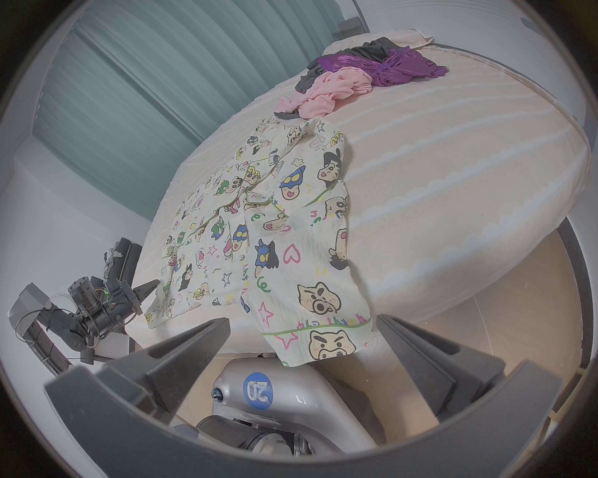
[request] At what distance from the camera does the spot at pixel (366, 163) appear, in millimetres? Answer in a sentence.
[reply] The estimated depth of the spot at pixel (366, 163) from the camera is 210 mm.
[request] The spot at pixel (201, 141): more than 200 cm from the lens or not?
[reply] No
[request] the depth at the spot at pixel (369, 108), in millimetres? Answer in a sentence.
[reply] The spot at pixel (369, 108) appears at a camera distance of 268 mm.
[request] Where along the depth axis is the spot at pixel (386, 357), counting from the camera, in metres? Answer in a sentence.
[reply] Seen from the camera, the spot at pixel (386, 357) lies at a depth of 0.388 m.
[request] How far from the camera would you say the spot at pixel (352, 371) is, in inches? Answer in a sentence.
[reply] Looking through the camera, the spot at pixel (352, 371) is about 16.2 in away.
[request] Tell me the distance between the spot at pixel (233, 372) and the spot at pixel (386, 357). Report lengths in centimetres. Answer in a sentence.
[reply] The real-world distance between the spot at pixel (233, 372) and the spot at pixel (386, 357) is approximately 45.3 cm.
